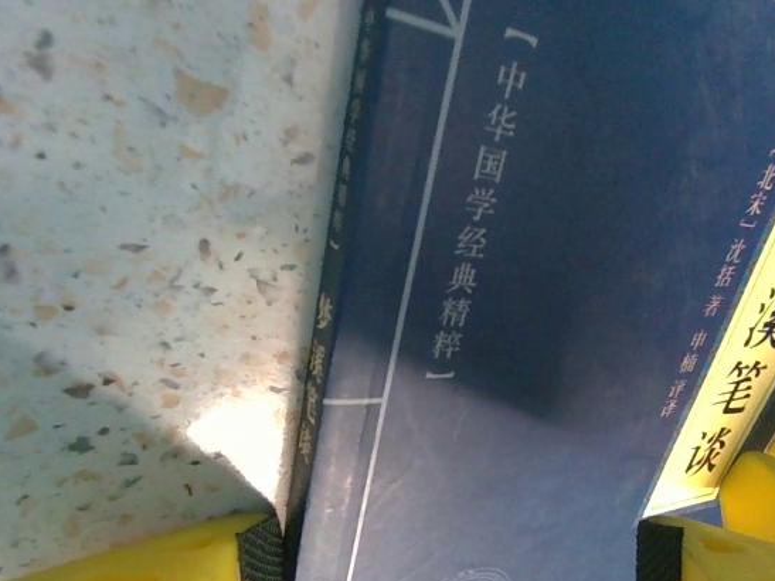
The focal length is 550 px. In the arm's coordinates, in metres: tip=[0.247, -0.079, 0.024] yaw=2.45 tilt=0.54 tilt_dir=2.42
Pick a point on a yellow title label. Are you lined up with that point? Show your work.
Yellow title label: pixel (767, 313)
Where the gripper would land: (435, 514)
Error right in the picture ≈ 0.083 m
Error up in the picture ≈ 0.022 m
Picture right, in the arm's axes = (cos(yaw), sin(yaw)) = (cos(2.45), sin(2.45)) = (-0.770, 0.638)
Picture up, in the arm's axes = (-sin(yaw), cos(yaw)) = (-0.638, -0.770)
Move = error right × picture right + error up × picture up = 0.083 × (-0.770, 0.638) + 0.022 × (-0.638, -0.770) = (-0.078, 0.036) m
Target = tip + move = (0.247, -0.079) + (-0.078, 0.036) = (0.169, -0.043) m
Distance to move = √((-0.078)² + 0.036²) = 0.086 m
Lined up (within 0.02 m)? 0.086 ≥ 0.02, so no
